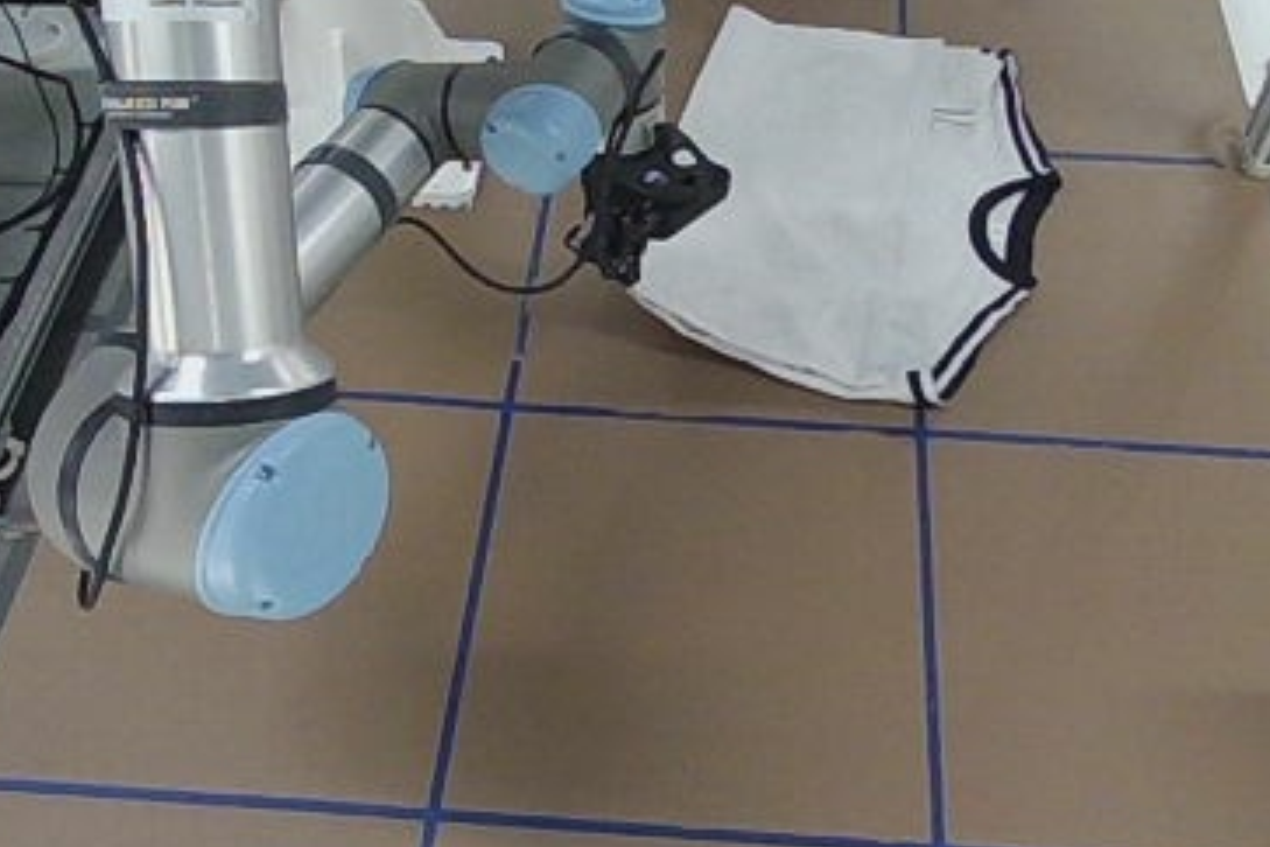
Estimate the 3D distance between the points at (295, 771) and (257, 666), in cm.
10.4
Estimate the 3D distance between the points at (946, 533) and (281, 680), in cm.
59.6
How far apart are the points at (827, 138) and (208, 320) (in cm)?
94.0
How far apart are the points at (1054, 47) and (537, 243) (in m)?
0.693
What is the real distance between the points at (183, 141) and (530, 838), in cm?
60.2
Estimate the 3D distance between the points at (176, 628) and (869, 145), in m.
0.892
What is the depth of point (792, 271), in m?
1.337
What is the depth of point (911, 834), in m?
1.013
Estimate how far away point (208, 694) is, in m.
1.082
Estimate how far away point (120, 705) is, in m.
1.076
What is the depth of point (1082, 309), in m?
1.331
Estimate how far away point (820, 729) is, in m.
1.063
